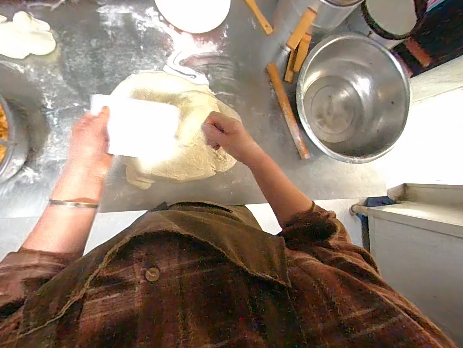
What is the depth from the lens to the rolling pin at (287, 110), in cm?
61.9
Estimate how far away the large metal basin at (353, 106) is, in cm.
60.2
